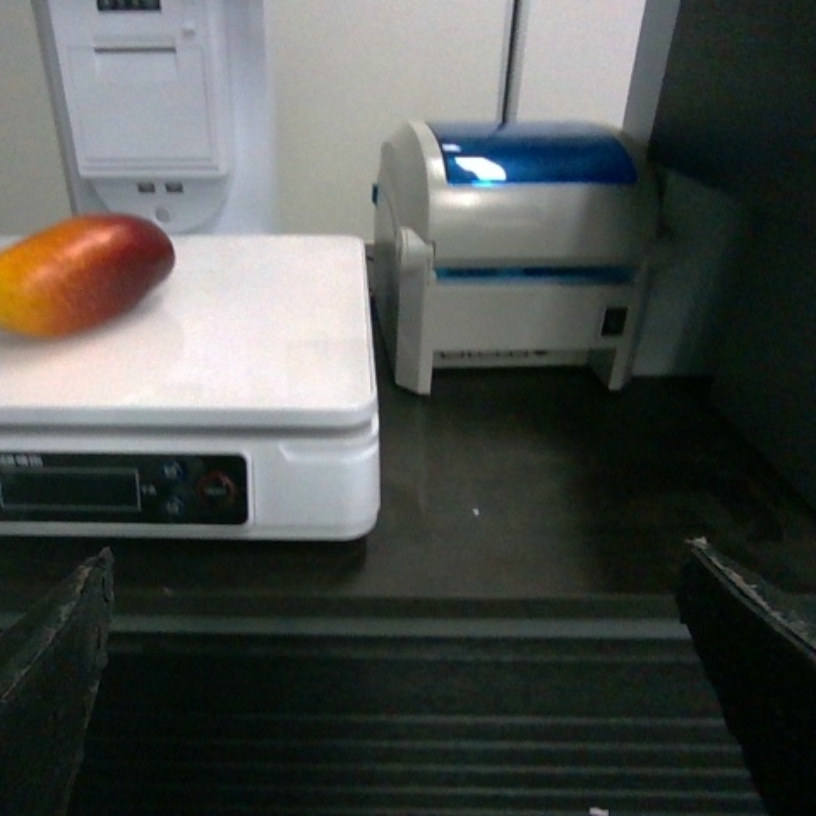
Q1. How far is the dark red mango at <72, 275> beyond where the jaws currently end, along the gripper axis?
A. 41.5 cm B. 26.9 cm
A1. B.

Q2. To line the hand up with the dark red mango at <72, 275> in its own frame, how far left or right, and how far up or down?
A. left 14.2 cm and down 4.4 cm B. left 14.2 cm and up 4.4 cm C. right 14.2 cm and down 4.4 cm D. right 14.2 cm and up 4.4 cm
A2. A.

